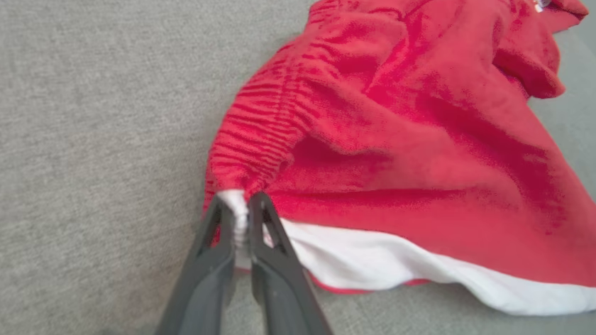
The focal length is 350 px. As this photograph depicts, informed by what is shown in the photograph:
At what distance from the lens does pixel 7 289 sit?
0.093 meters

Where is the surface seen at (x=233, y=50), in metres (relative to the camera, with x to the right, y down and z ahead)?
(-0.033, -0.060, 0.179)

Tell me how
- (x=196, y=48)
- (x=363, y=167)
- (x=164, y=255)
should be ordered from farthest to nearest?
(x=196, y=48), (x=363, y=167), (x=164, y=255)

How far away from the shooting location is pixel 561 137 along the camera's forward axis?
0.312 meters

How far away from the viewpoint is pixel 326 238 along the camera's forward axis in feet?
0.460

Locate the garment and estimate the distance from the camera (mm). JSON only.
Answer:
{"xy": [420, 139], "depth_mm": 151}

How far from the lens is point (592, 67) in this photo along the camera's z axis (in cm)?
44.3

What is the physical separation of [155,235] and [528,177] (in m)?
0.189

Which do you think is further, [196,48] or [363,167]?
[196,48]

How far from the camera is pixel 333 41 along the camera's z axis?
0.493 ft

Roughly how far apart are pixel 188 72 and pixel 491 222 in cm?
16.6

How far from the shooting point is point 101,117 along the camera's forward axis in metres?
0.130

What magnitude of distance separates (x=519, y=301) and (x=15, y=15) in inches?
10.55

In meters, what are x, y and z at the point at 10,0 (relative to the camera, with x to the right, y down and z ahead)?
(-0.126, -0.075, 0.137)

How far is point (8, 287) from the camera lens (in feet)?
0.305

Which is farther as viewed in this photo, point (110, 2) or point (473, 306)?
point (473, 306)

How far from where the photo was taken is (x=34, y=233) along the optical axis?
0.102 m

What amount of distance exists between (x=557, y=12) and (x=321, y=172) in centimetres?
45.6
